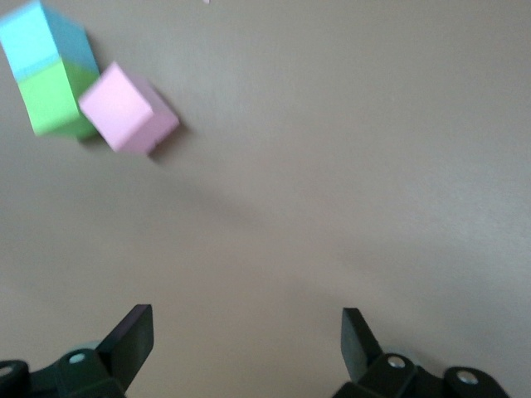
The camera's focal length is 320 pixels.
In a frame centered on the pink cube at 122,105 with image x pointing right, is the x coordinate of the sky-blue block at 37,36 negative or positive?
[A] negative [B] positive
[A]
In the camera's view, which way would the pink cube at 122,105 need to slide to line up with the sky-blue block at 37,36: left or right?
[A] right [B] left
[B]
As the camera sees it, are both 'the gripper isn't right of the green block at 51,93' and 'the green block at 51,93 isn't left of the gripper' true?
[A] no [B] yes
[A]
